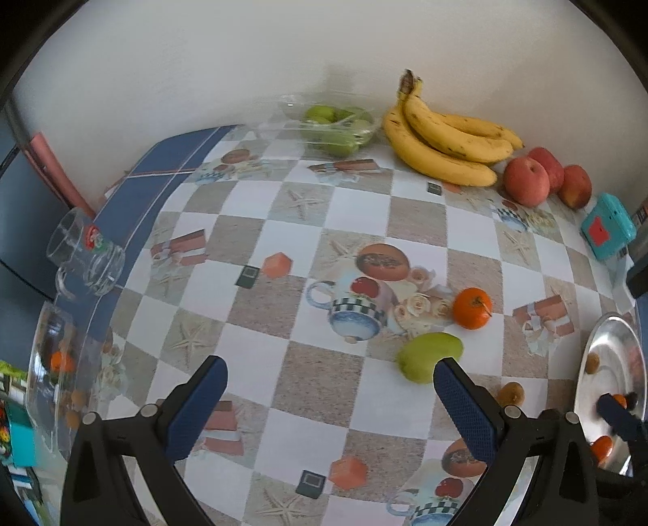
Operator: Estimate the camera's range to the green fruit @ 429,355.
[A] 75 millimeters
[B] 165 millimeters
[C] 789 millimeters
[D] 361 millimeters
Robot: B
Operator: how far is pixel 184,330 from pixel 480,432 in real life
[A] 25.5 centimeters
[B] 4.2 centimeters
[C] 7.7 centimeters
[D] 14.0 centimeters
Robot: A
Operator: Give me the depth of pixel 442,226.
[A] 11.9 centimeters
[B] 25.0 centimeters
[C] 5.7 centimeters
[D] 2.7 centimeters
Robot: B
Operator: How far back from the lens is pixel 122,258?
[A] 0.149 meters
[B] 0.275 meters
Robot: B
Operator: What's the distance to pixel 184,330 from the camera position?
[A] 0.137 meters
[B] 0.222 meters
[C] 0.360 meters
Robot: B
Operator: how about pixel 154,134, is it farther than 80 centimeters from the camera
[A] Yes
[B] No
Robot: B
